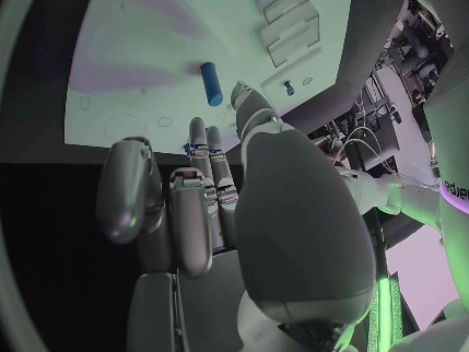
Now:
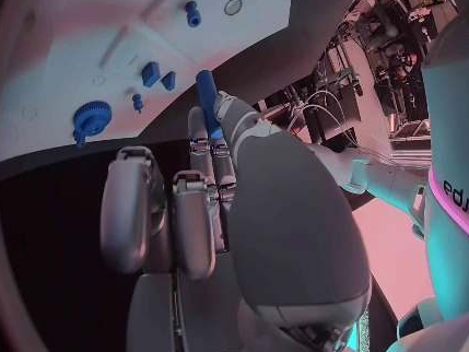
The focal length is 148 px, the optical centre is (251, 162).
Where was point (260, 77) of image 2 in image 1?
[311, 116]
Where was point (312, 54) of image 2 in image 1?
[351, 95]
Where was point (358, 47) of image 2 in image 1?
[392, 73]
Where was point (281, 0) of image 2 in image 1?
[332, 70]
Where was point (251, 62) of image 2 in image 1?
[308, 107]
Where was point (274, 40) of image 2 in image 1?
[325, 92]
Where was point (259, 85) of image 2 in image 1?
[309, 123]
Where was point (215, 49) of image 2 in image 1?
[290, 102]
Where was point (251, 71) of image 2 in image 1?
[307, 113]
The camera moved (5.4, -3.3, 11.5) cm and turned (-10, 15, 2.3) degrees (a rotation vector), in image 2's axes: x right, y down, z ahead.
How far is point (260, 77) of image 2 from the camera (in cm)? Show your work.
Same point in image 1: (311, 116)
Lens distortion: too large to triangulate
Estimated depth ≈ 40.4 cm
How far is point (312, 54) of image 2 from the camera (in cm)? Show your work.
Same point in image 1: (351, 95)
Lens distortion: too large to triangulate
Estimated depth ≈ 38.4 cm
